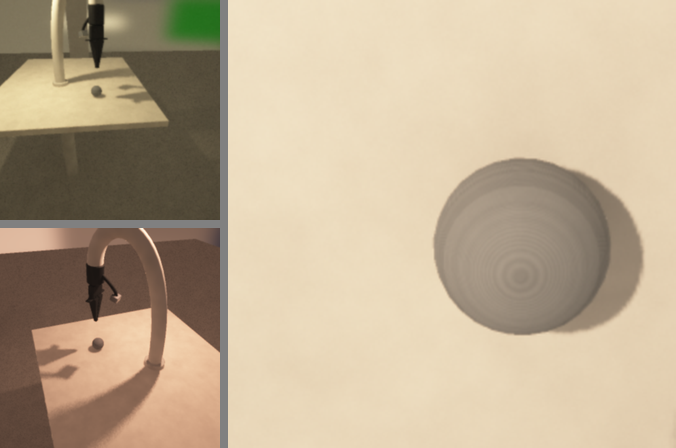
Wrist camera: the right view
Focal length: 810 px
Operator: Find which of the spot at pixel 612,129 and the ball seen at 521,246 lies farther from the camera.
Robot: The spot at pixel 612,129 is the more distant one.
Operator: depth from camera for the spot at pixel 570,419
Roughly is fine.
Robot: 0.31 m.
Operator: Find the depth of the spot at pixel 667,447. Roughly is fine.
Robot: 0.31 m from the camera.
Operator: Estimate how far the ball seen at 521,246 lies from the spot at pixel 612,129 in the physical scene. Roughly is fine.
Robot: Roughly 0.07 m.
Operator: Does the spot at pixel 320,391 lie beyond 0.18 m of the camera? Answer yes or no.
Robot: Yes
